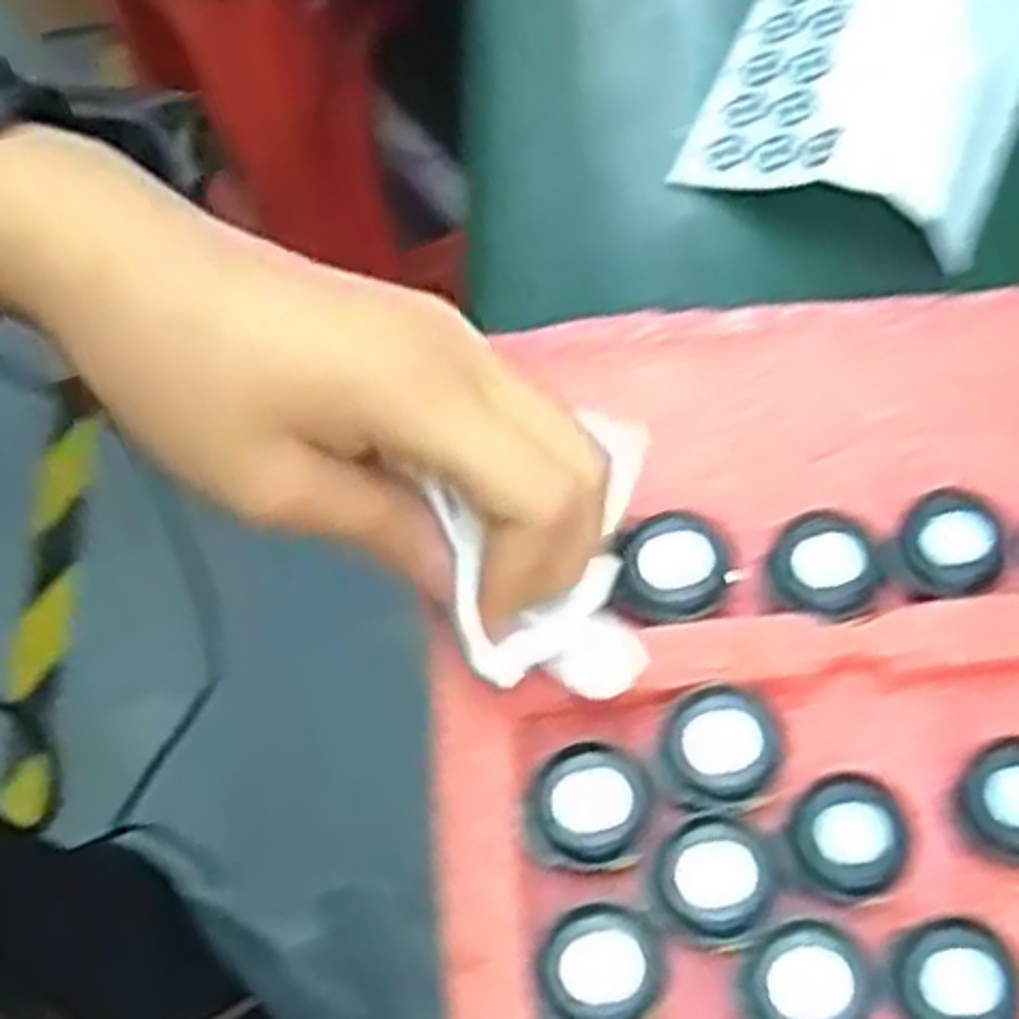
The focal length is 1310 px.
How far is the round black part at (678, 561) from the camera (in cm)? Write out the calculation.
Edge pixels: (621, 570), (729, 570)
True size ≈ 2.6 cm
Size in the image = 729 - 621 = 108 px
Distance from the camera = focal length × true size / size in the image = 1310 × 2.6 / 108 = 31.5 cm
